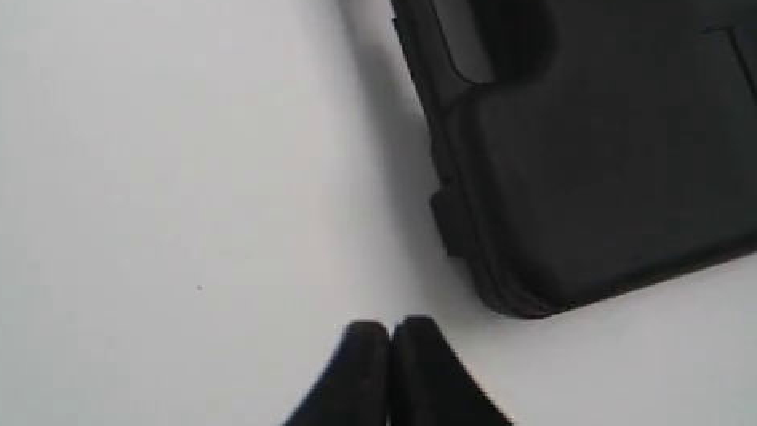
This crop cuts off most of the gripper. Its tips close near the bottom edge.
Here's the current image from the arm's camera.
Prompt: Is the separation between the case at (685, 8) and the tool tip below 5 inches? (Y/N)
Response: N.

